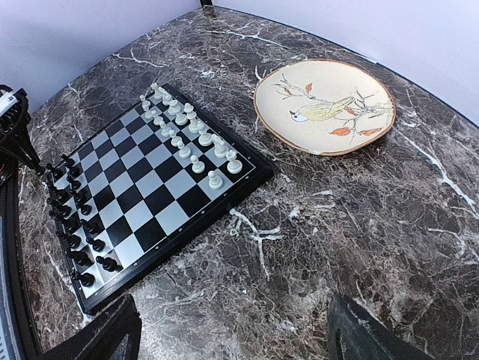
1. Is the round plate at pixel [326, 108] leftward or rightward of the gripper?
Should be right.
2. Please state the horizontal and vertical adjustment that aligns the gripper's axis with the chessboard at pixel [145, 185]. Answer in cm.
The gripper should go 11.3 cm to the left and 5.6 cm down.
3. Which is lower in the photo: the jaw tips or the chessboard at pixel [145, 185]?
The jaw tips are lower in the photo.
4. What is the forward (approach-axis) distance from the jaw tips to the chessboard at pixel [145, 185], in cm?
The chessboard: 22.1 cm.
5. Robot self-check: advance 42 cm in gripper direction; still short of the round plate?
no
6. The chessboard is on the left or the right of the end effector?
For the chessboard, it's left.
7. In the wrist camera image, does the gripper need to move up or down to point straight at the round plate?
Needs to go up.
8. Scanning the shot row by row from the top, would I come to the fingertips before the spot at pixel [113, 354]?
Yes.
